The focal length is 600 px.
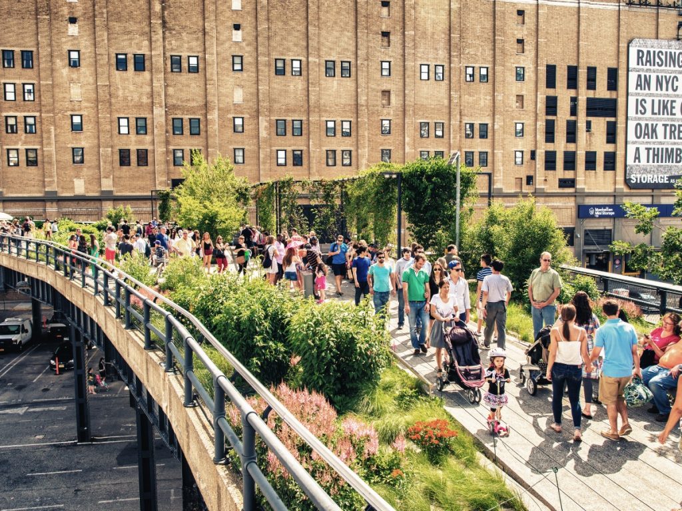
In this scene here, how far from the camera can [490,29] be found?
5400 centimetres

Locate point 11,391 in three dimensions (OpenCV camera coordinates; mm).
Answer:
(-18389, 7605, 33719)

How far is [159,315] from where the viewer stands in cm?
1142

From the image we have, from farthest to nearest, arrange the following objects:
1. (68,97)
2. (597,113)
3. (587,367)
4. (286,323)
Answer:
(597,113) → (68,97) → (286,323) → (587,367)

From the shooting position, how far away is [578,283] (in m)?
16.2

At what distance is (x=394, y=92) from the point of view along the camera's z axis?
52.7 metres

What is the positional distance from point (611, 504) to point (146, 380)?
688 centimetres

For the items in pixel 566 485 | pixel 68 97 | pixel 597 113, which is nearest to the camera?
pixel 566 485

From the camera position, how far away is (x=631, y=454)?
7512 millimetres

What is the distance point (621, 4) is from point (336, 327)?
196 feet

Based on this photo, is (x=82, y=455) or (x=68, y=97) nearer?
(x=82, y=455)

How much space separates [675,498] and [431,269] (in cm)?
870

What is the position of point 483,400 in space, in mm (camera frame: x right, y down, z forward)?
(2207, 2238, 9328)

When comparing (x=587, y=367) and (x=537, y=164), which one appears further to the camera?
(x=537, y=164)

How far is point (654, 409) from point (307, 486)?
7908 millimetres

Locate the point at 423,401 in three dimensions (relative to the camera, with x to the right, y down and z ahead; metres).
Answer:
(1.30, 2.31, 9.55)

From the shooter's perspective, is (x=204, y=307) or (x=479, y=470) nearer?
(x=479, y=470)

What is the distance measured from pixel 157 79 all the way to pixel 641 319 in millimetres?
43685

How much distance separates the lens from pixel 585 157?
189 feet

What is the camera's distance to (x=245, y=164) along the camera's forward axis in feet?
168

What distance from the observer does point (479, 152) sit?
5469 cm

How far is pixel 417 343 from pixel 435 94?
44.7 meters

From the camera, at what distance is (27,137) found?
1900 inches
